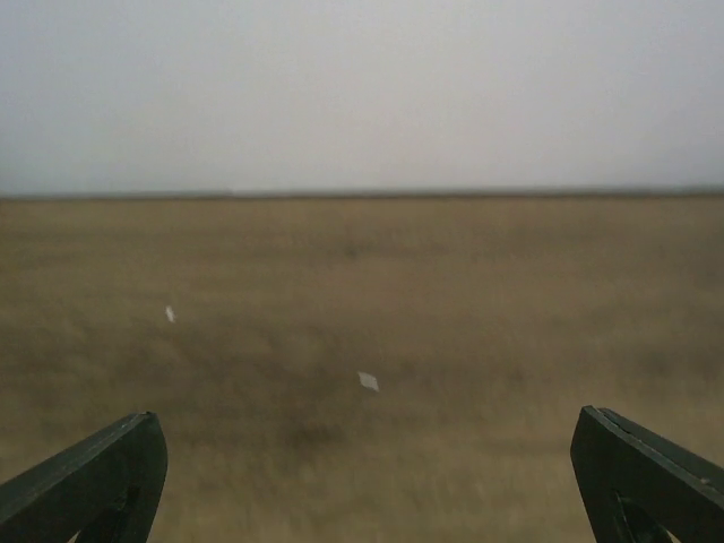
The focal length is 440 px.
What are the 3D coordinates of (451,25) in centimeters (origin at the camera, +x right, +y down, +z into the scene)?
(7.8, -22.9, 40.3)

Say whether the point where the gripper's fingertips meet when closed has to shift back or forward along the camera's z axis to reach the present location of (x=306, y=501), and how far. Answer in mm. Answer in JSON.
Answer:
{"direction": "forward", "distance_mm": 194}

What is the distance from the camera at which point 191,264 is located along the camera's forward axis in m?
0.432

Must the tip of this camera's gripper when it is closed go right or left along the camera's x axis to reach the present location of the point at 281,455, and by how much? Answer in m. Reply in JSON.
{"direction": "left", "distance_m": 0.061}

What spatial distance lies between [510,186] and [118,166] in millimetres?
456

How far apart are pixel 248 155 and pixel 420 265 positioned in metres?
0.223

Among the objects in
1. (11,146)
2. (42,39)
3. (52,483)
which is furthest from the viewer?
(11,146)

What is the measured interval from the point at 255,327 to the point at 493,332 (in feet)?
0.689

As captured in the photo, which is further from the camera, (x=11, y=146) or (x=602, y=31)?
(x=11, y=146)

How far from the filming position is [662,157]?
1.771 feet

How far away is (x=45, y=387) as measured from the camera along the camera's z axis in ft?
1.098

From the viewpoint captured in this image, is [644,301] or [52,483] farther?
[644,301]

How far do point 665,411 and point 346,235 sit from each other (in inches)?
12.74

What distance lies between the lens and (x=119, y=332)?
37.2cm

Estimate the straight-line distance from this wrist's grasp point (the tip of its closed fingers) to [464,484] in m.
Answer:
0.243

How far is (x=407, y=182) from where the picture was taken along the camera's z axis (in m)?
0.531

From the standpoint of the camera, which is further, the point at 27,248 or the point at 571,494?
the point at 27,248

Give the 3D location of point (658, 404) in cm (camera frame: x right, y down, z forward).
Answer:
(23.5, 10.4, 35.2)

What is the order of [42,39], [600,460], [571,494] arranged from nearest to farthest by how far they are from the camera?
[600,460], [571,494], [42,39]

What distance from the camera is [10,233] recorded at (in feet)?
1.464

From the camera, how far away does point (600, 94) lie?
0.468m

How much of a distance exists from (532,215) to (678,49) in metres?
0.211

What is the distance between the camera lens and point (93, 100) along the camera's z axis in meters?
0.425

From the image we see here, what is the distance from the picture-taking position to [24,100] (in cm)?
42.0

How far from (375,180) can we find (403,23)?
0.568ft

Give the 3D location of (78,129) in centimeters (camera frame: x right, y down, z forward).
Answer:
(-29.3, -14.8, 44.6)

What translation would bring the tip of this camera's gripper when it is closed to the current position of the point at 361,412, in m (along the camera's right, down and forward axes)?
(-0.005, 0.069, 0.240)
